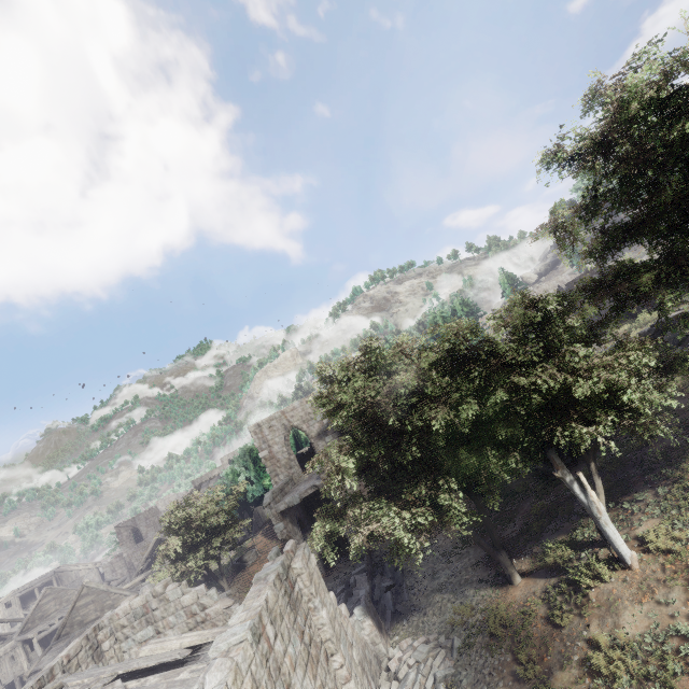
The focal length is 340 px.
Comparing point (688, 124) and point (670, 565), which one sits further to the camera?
point (670, 565)

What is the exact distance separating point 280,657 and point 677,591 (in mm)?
9700

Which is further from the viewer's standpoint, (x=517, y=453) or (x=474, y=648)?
(x=474, y=648)

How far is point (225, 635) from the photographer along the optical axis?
271 inches

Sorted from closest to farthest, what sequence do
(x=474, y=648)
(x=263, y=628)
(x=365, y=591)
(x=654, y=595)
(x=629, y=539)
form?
(x=263, y=628) → (x=654, y=595) → (x=629, y=539) → (x=474, y=648) → (x=365, y=591)

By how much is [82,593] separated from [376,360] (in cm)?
3358

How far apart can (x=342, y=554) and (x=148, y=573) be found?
26628 mm

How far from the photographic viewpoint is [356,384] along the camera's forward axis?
44.7 feet

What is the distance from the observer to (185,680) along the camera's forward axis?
28.5ft

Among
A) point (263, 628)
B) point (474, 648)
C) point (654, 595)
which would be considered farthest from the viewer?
point (474, 648)

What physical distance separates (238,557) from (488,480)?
27.8 meters

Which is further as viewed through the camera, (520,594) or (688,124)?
(520,594)

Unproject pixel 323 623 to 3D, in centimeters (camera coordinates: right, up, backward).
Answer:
(-58, -777, -958)

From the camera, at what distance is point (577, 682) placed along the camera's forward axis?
828cm

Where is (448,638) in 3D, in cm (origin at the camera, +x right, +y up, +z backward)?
(378, -1072, -1255)

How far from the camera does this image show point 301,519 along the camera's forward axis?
22469 mm

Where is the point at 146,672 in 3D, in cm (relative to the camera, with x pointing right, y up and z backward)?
(-570, -946, -994)

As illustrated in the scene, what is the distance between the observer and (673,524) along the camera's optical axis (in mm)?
10109

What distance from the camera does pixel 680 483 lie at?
11.2 metres

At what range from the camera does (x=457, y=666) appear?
36.7 ft

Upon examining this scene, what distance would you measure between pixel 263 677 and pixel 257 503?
36250 mm

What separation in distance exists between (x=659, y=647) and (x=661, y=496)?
5.11 m

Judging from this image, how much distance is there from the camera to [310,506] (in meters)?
24.8
